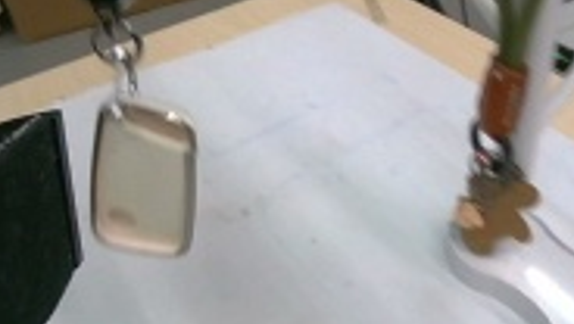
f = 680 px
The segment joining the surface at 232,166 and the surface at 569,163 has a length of 22.0 cm.
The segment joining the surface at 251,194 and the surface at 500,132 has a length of 18.3 cm.
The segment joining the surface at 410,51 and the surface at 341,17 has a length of 8.6 cm.
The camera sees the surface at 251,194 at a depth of 43.3 cm.
